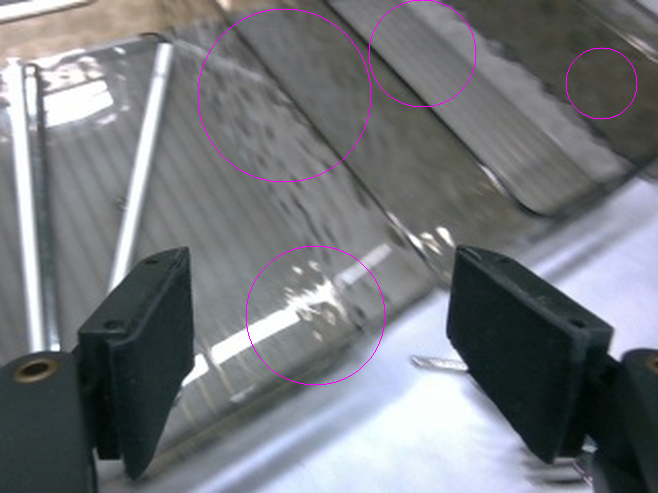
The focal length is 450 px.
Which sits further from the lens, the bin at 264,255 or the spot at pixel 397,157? the spot at pixel 397,157
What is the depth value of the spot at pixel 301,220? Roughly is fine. roughly 25 centimeters
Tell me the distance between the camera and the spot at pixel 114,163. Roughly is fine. roughly 24 centimeters
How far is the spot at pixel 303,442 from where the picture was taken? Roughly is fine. roughly 19 centimeters
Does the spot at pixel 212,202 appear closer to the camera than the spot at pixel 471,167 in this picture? yes
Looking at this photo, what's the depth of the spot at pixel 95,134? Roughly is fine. roughly 25 centimeters
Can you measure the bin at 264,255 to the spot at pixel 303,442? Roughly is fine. roughly 9 centimeters
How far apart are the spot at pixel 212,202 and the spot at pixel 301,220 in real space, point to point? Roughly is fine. roughly 5 centimeters
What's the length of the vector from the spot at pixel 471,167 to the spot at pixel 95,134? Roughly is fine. roughly 23 centimeters
